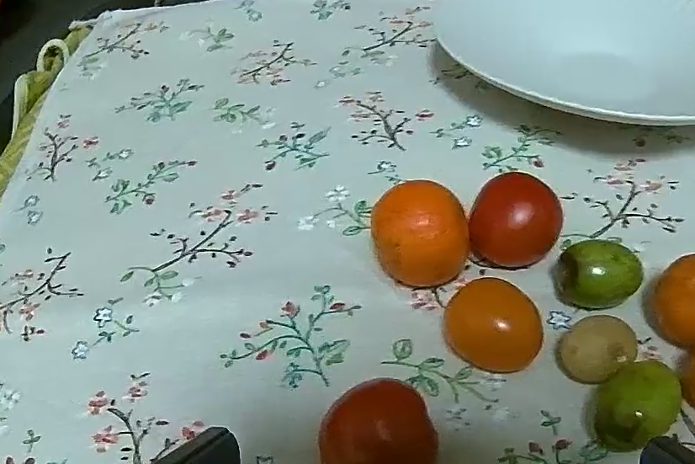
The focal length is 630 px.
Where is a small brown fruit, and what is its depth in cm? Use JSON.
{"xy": [597, 347], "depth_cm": 21.7}
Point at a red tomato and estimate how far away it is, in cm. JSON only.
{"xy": [515, 220], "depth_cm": 25.3}
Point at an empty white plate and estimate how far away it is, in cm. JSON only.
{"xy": [606, 46], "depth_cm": 39.2}
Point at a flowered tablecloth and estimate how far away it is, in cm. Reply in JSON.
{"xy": [189, 188], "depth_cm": 30.7}
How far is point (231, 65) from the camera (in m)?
0.39
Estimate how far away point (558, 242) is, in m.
0.28
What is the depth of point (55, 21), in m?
0.41
